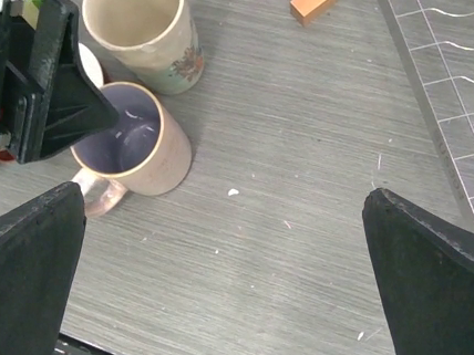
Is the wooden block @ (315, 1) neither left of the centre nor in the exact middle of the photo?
yes
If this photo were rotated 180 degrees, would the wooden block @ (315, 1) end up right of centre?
no
